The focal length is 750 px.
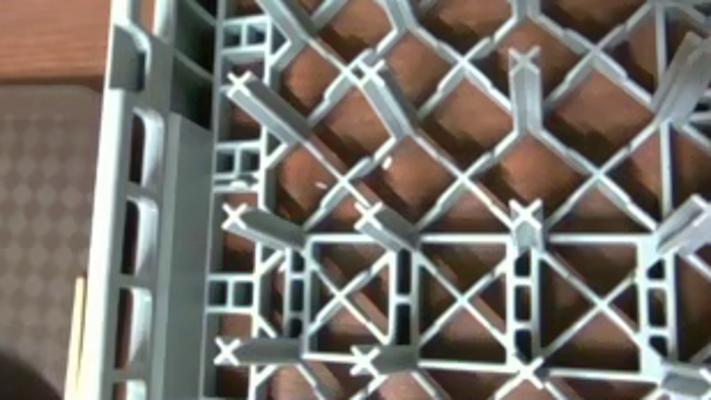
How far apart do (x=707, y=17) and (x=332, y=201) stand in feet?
0.56

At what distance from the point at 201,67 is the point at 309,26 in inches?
2.28

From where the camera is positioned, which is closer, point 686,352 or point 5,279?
point 686,352

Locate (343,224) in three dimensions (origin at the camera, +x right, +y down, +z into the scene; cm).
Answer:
(-0.7, 1.2, 36.0)

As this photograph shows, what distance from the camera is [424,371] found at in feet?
1.11

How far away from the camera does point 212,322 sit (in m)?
0.36

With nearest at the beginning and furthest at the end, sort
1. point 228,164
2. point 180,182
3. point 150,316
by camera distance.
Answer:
point 150,316, point 180,182, point 228,164

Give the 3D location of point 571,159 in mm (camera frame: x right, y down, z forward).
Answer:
(88, -17, 337)

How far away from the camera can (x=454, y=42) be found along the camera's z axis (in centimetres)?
37.0

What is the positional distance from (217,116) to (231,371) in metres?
0.13

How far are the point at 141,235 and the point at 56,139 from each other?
0.13 metres

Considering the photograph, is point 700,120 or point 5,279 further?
point 5,279

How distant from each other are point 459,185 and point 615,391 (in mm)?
104

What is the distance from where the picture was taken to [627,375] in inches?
12.46

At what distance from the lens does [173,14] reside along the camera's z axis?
0.35 meters

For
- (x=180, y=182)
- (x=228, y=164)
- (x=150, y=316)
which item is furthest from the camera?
(x=228, y=164)

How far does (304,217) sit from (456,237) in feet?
0.24

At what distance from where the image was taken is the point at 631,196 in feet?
1.10

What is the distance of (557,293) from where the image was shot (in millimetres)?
335

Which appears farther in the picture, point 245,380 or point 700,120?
point 245,380

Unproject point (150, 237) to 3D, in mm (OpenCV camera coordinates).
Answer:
(-91, 17, 322)

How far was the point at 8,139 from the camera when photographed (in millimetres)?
423

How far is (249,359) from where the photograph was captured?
1.035 feet
